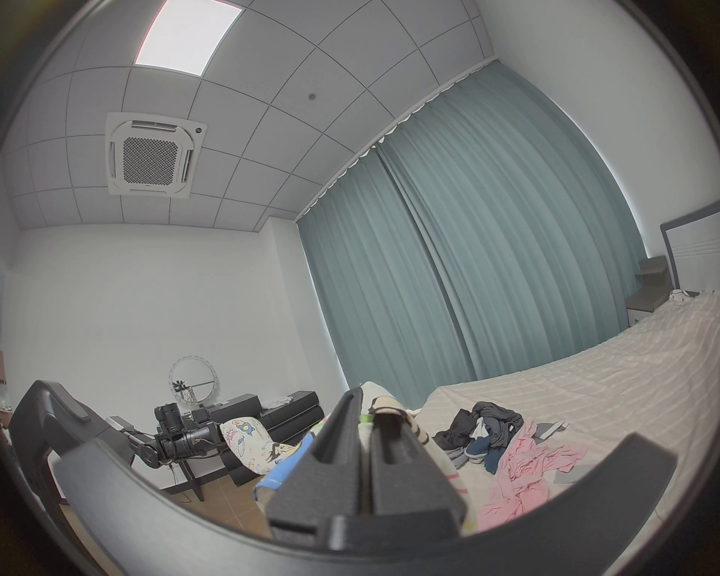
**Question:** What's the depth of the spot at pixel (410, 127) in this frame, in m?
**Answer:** about 1.631 meters

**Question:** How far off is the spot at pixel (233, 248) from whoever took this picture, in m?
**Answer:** about 2.361 meters

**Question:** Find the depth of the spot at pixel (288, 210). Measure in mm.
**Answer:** about 2582 millimeters

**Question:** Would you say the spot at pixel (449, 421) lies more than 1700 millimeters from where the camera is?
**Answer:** no

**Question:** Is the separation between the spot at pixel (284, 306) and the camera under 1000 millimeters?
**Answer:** no

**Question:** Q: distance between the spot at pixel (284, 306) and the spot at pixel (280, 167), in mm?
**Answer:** about 1639 millimeters

